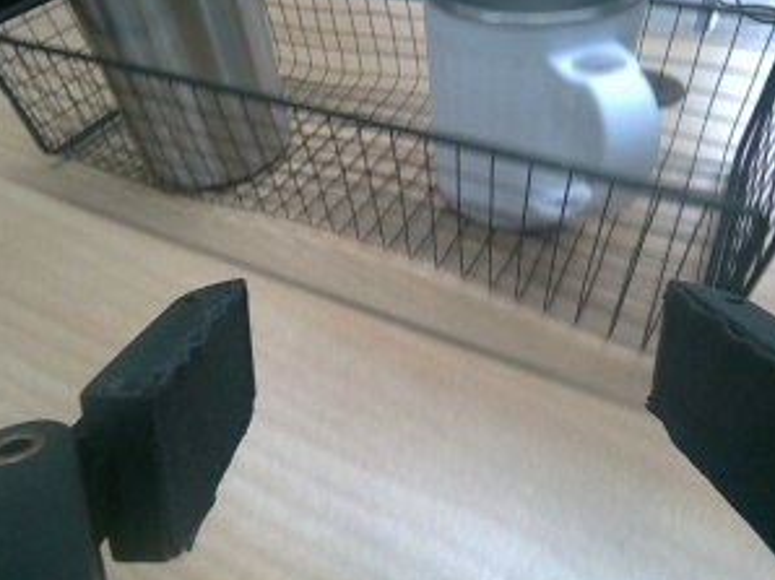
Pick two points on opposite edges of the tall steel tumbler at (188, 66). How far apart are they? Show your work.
Physical span: about 8.0 cm
Endpoints: (109, 84), (272, 49)
Span in pixels = sqrt((272 - 109)^2 + (84 - 49)^2) = 167 px
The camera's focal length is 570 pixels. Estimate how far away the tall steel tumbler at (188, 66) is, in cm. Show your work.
Depth = focal length * physical span / span in pixels = 570 * 8.0 / 167 = 27.3 cm
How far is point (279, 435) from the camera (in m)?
0.205
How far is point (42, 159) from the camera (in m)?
0.346
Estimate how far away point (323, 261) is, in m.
0.264
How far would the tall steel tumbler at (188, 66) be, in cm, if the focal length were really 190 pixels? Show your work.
Depth = focal length * physical span / span in pixels = 190 * 8.0 / 167 = 9.1 cm
